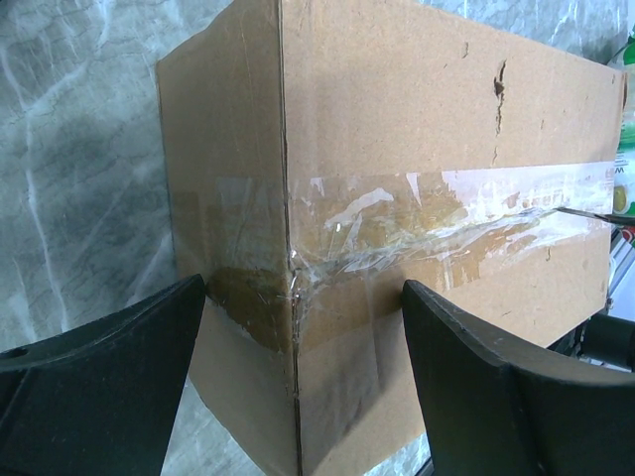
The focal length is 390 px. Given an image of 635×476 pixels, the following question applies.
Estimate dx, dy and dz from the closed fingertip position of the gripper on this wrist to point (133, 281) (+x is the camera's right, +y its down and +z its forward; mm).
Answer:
(-79, 1, 31)

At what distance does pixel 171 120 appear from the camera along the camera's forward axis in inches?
6.58

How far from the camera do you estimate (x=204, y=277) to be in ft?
0.526

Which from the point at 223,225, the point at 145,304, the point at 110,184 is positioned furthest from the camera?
the point at 110,184

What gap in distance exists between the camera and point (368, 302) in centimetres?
13.2

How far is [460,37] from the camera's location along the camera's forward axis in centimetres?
14.1

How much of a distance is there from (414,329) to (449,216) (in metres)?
0.052

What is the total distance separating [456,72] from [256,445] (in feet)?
0.519

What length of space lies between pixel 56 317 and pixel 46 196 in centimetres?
5.1

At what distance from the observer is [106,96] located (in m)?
0.165

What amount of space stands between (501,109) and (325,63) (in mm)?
96

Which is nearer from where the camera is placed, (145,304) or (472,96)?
(145,304)

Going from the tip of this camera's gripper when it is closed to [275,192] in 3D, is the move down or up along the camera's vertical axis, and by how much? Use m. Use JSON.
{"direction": "up", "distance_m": 0.031}

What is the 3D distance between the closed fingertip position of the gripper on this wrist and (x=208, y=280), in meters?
0.039

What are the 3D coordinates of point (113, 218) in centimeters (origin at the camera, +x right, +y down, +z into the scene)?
(-9.0, -1.0, 17.2)

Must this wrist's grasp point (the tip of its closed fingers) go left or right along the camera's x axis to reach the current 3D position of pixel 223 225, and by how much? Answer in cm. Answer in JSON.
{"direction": "left", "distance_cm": 2.7}

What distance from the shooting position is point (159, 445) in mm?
110

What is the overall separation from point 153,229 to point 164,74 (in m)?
0.069

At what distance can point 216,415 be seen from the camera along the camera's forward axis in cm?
17.8

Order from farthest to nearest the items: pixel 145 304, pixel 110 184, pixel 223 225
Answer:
pixel 110 184 > pixel 223 225 > pixel 145 304

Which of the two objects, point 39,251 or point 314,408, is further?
point 39,251

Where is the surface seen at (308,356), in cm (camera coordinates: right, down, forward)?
(-0.2, 3.5, 11.7)

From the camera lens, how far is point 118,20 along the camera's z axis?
16.4 centimetres

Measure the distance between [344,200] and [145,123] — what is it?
0.363 ft

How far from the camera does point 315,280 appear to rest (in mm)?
116

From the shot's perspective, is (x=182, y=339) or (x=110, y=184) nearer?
(x=182, y=339)

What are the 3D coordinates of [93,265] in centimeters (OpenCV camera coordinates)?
(-9.8, 1.1, 16.9)
